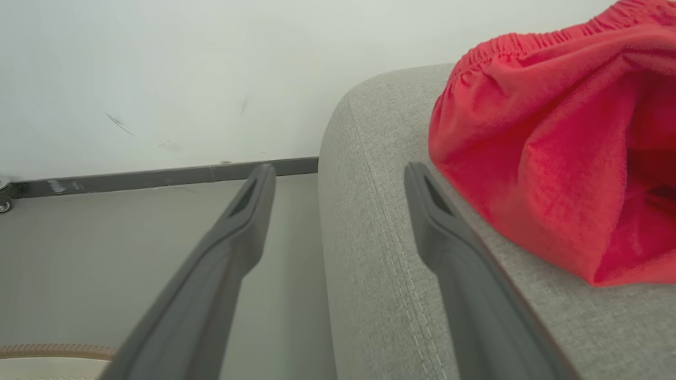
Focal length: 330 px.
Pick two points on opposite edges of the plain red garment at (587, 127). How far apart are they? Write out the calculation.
Real size ≈ 12.2 cm
Endpoints: (587, 22), (587, 281)
Size in pixels = 281 - 22 = 259 px
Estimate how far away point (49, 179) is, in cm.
78.8
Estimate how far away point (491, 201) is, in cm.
18.5
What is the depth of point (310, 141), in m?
0.78
